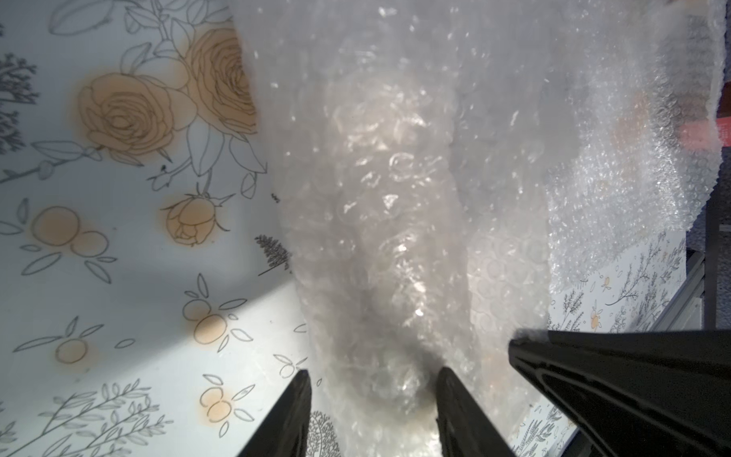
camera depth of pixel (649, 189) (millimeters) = 304
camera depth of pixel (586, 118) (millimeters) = 226
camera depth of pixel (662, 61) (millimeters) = 283
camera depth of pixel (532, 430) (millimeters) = 245
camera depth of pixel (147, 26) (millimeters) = 98
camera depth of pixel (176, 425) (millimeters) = 116
